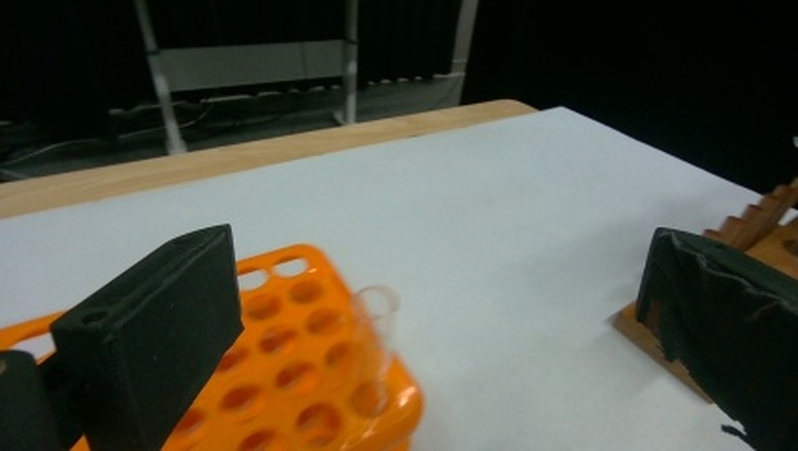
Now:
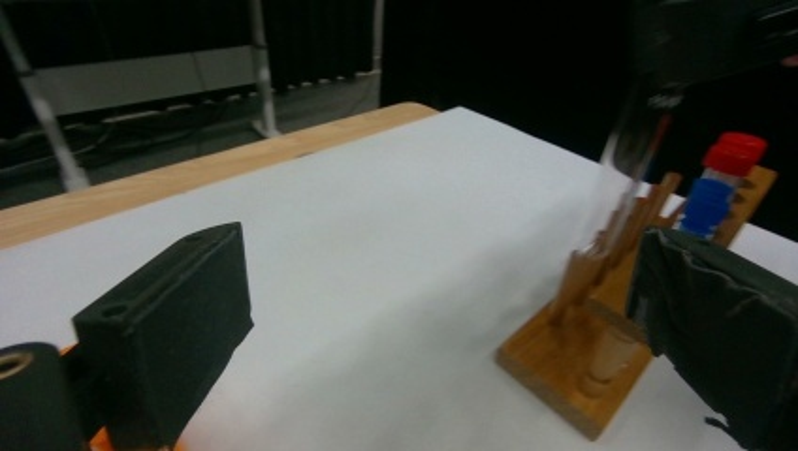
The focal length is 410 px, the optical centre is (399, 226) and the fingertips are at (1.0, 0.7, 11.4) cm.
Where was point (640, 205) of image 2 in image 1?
[754, 212]
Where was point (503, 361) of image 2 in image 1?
[622, 325]
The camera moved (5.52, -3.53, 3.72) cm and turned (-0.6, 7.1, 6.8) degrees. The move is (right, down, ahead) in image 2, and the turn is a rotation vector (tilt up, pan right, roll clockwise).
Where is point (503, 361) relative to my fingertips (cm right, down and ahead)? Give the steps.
Same point in image 1: (622, 325)
Lens distortion: small
Corrected for the turn = (622, 325) rotated by (0.6, -7.1, -6.8) degrees = (569, 292)
Shift in y = 292 − 361 = -69 px
Pixels from centre = 292 − 226 = 66 px
Depth = (focal length × move down − pixels from centre × move ahead) ÷ shift = (410 × (-3.53) − 66 × 3.72) ÷ (-69) = (-1447.3 − 245.52) ÷ (-69) = -1692.82 ÷ (-69) = 24.5 cm
Right of the camera = (x − centre x) × depth ÷ focal length = (503 − 399) × 24.5 ÷ 410 = 6.2 cm
Down from the camera = (y − centre y) × depth ÷ focal length = (361 − 226) × 24.5 ÷ 410 = 8.1 cm
From the fingertips = (right, down, depth) − fingertips = (6.2, 8.1, 24.5) − (1.0, 0.7, 11.4) = (5.2, 7.4, 13.1) cm
Between the fingers? no
